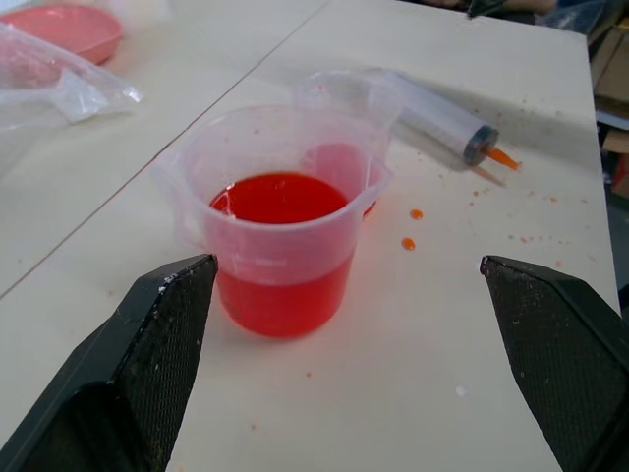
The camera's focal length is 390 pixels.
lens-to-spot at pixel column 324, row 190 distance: 22 cm
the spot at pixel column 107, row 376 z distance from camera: 6 cm
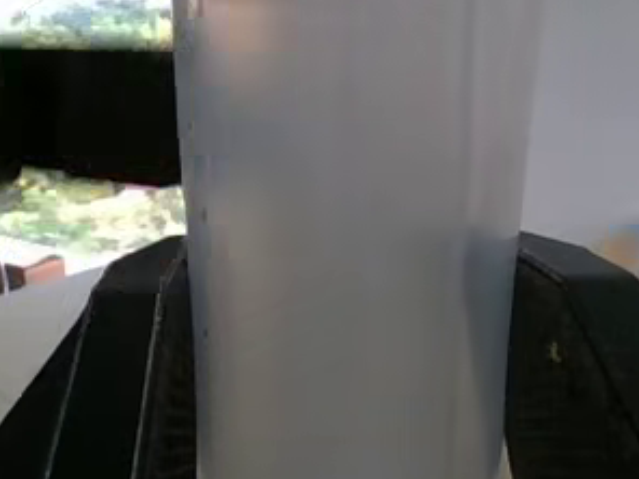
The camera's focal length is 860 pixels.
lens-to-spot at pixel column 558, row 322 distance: 8 cm
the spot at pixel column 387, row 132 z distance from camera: 8 cm
